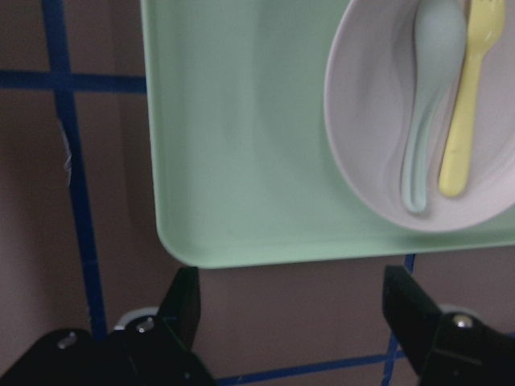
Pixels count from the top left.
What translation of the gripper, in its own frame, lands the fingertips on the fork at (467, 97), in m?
Right by 0.118 m, up by 0.080 m, forward by 0.106 m.

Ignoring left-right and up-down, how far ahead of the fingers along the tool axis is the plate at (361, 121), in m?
0.084 m.

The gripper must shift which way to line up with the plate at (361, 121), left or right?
Right.

